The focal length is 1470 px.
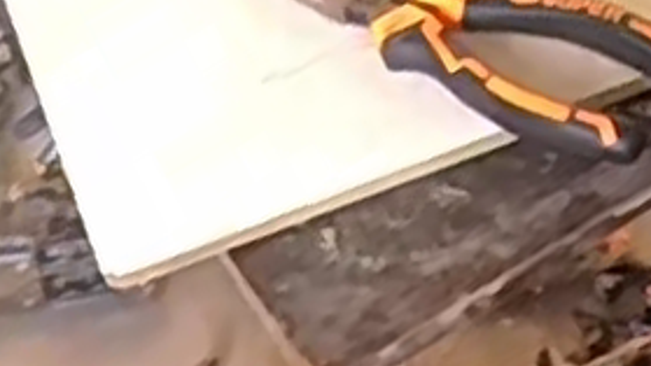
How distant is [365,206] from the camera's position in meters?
0.453

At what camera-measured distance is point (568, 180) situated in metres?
0.454

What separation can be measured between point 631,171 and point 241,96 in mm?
124

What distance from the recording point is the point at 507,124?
1.457ft

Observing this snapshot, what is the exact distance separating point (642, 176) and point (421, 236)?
0.071 m

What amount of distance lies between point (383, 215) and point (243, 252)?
0.044 metres

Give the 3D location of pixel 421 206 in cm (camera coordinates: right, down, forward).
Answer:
(2.9, 0.7, 45.2)

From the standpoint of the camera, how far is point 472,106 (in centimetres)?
45.1

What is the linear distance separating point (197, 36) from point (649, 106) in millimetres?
147

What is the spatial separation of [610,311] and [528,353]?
57 millimetres

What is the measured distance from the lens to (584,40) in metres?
0.456

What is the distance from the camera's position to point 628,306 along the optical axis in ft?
2.899

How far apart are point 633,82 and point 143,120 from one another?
0.154 meters

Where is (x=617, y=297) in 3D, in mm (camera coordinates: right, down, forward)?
(178, 70, 888)

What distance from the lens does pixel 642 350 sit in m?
0.857

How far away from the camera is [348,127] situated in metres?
0.459

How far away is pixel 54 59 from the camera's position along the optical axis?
47.5 cm

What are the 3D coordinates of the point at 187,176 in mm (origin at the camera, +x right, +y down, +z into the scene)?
(-42, -2, 454)
